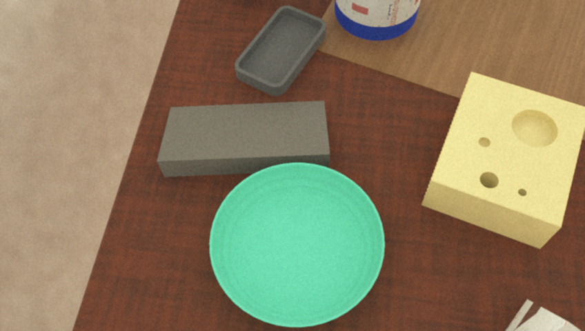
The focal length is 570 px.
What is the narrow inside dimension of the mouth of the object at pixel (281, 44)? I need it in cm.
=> 4
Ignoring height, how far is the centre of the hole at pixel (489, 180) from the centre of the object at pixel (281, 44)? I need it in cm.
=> 18
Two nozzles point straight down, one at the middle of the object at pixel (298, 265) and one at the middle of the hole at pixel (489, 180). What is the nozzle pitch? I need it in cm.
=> 12
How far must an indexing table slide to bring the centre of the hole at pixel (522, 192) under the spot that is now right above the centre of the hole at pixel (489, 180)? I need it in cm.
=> 2
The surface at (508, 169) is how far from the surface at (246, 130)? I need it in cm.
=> 17
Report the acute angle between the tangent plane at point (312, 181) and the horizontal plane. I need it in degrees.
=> 50
